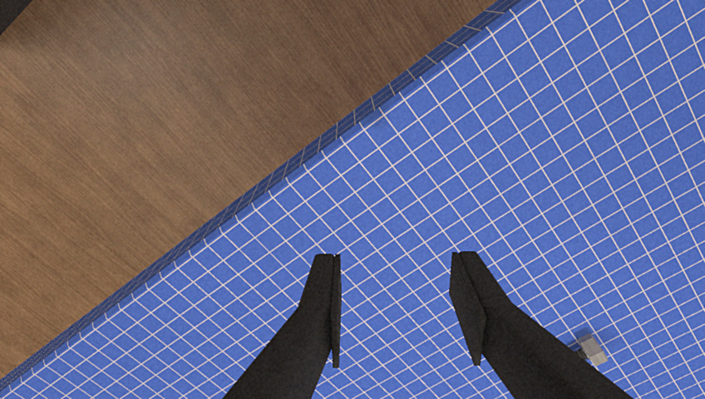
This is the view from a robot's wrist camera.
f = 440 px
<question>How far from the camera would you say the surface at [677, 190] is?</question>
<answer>The depth of the surface at [677, 190] is 187 millimeters.</answer>
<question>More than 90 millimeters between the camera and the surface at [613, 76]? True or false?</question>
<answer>True</answer>
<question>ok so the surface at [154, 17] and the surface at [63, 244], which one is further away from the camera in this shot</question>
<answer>Of the surface at [154, 17] and the surface at [63, 244], the more remote from the camera is the surface at [63, 244].</answer>
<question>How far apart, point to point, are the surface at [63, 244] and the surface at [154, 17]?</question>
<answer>Taking depth into account, the surface at [63, 244] and the surface at [154, 17] are 534 millimeters apart.</answer>
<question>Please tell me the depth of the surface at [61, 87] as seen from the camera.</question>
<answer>The camera sees the surface at [61, 87] at a depth of 808 millimeters.</answer>
